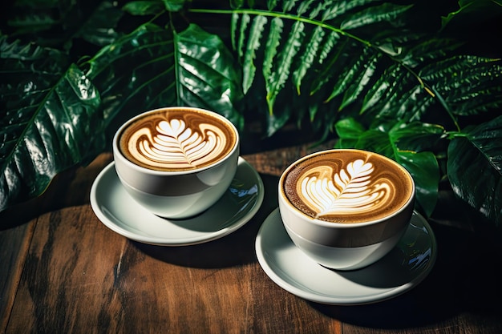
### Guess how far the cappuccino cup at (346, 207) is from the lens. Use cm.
About 66.2cm.

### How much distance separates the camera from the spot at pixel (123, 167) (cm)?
About 71.8cm.

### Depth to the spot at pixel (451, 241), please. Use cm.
About 73.6cm.

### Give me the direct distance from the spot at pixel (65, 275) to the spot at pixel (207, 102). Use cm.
About 23.7cm.

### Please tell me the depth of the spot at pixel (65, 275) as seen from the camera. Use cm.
About 71.0cm.

